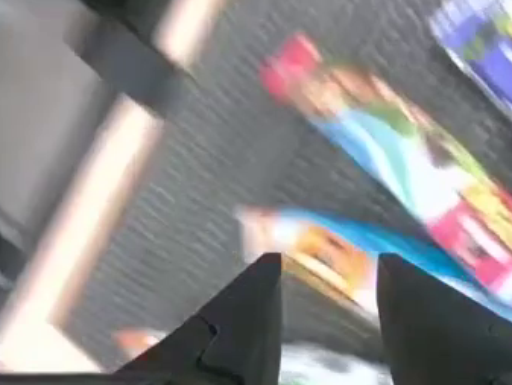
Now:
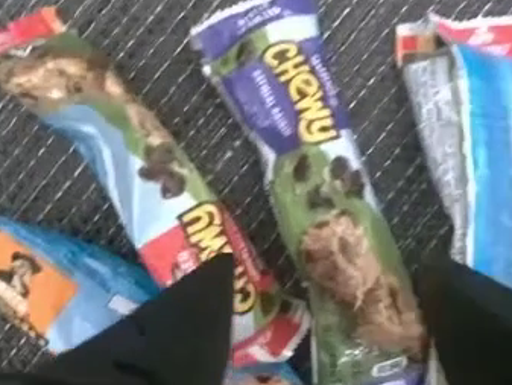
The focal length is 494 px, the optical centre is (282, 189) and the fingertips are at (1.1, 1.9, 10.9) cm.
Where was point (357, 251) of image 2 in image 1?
out of view
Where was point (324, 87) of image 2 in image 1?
out of view
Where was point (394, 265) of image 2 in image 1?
out of view
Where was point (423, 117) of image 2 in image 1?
out of view
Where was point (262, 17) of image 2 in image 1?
out of view
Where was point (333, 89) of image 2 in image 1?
out of view
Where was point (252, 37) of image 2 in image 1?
[492, 18]
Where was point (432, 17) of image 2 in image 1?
out of view
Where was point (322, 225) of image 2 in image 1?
out of view
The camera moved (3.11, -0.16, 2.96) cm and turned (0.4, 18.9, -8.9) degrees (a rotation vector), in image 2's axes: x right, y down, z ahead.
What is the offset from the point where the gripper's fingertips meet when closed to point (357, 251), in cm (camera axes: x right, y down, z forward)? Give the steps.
Match in image 1: out of view, so can't triangulate
Depth ≈ 14.1 cm
Right of the camera = (x - centre x) · depth / focal length = (357 - 282) · 14.1 / 494 = 2.1 cm
Down from the camera = (y - centre y) · depth / focal length = (251 - 189) · 14.1 / 494 = 1.8 cm
From the fingertips = (right, down, depth) - fingertips = (2.1, 1.8, 14.1) - (1.1, 1.9, 10.9) = (1.0, -0.1, 3.2) cm
Between the fingers? no
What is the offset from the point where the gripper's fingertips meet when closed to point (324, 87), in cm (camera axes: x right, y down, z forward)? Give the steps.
Match in image 1: out of view, so can't triangulate
Depth ≈ 14.9 cm
Right of the camera = (x - centre x) · depth / focal length = (324 - 282) · 14.9 / 494 = 1.3 cm
Down from the camera = (y - centre y) · depth / focal length = (87 - 189) · 14.9 / 494 = -3.1 cm
From the fingertips = (right, down, depth) - fingertips = (1.3, -3.1, 14.9) - (1.1, 1.9, 10.9) = (0.2, -5.0, 4.0) cm
Between the fingers? no
